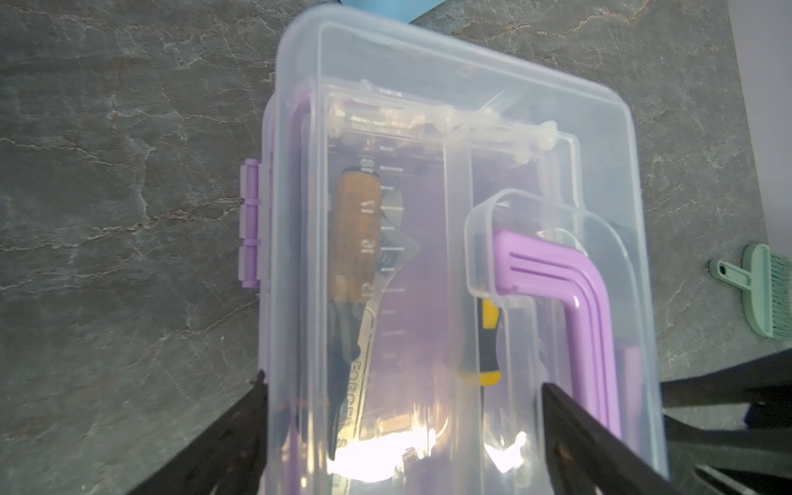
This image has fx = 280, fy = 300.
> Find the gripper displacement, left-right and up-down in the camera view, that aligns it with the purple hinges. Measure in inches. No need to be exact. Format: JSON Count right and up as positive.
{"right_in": -2, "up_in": 2}
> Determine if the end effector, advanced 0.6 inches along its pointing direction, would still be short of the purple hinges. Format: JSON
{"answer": true}
